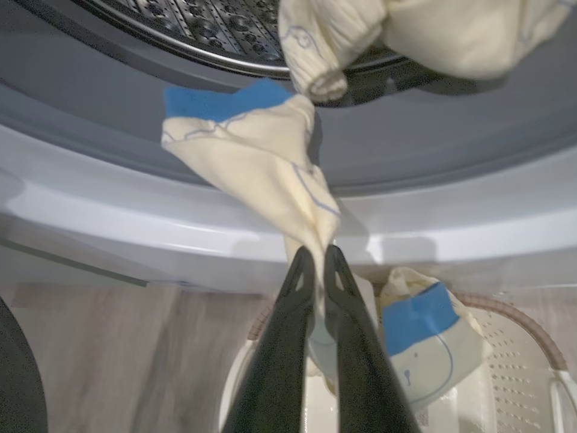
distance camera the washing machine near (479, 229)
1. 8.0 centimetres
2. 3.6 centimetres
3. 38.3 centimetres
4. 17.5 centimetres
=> 4
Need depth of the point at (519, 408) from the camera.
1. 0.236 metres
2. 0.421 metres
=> 1
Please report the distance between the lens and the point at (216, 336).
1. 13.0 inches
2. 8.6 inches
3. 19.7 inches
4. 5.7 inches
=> 3
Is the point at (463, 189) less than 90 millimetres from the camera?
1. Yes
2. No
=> 2
